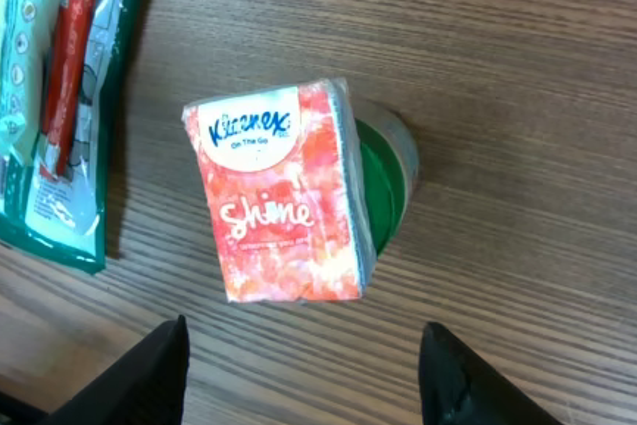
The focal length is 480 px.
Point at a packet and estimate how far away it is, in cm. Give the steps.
Pixel: (272, 136)
Edges: (264, 91), (300, 298)
Apparent size = √((300 − 264)² + (298 − 91)²) = 210 px
Physical size ≈ 7.2 cm
Distance from the camera = focal length × physical size ÷ apparent size = 480 × 7.2 ÷ 210 = 16.5 cm
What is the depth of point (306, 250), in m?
0.161
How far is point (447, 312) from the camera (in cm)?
26.3
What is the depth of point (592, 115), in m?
0.219
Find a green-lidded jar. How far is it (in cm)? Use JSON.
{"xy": [387, 143], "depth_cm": 19.2}
